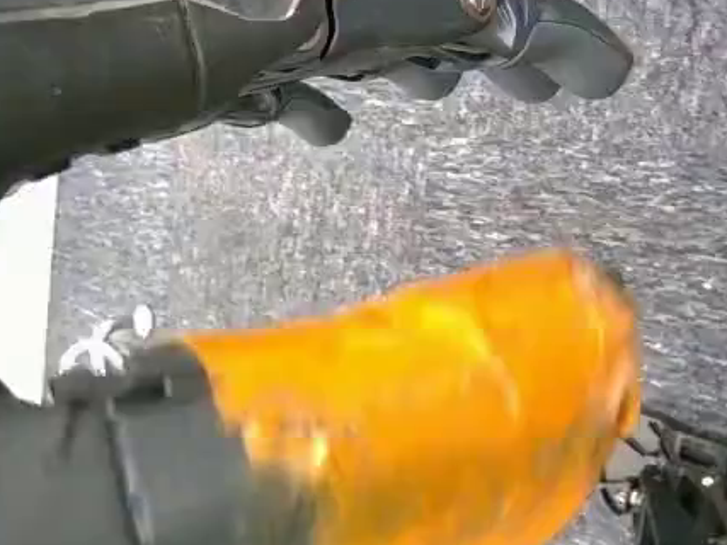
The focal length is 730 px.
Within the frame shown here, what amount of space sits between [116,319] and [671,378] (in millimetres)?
885

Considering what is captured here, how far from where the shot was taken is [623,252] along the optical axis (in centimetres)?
61.4

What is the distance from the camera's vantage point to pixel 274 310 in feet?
3.046

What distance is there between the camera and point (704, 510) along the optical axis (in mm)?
524

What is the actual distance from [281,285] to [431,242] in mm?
239

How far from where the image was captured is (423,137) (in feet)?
2.493

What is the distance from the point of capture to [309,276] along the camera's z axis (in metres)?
0.886

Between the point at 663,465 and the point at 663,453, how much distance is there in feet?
0.037

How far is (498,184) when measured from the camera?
2.290ft

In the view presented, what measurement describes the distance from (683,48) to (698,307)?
21.2 centimetres

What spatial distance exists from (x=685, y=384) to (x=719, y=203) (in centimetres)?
15.1

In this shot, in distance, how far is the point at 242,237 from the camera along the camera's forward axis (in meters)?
0.967

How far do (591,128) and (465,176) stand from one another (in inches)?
5.58

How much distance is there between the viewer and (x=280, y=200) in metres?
0.912

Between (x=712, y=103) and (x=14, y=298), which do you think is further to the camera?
(x=14, y=298)

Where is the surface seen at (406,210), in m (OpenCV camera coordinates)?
(0.047, -0.066, 0.779)

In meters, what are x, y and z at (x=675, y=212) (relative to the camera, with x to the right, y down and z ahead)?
(0.258, -0.050, 0.580)

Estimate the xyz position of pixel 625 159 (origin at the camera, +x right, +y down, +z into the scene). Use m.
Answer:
(0.226, -0.098, 0.608)

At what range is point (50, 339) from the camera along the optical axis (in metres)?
1.357
